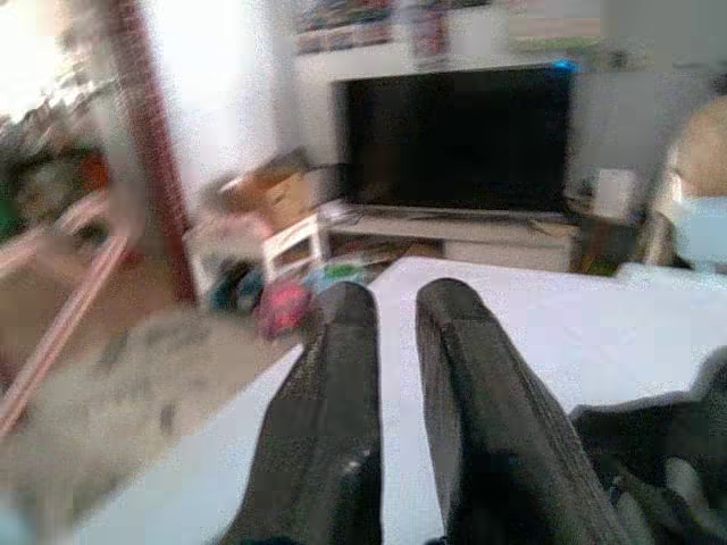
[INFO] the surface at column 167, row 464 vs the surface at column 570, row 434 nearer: surface at column 570, row 434
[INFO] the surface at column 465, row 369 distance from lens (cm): 6.7
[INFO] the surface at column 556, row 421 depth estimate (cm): 6.6
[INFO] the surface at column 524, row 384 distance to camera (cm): 6.9
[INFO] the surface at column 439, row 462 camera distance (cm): 7.2
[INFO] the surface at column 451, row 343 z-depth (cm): 7.2
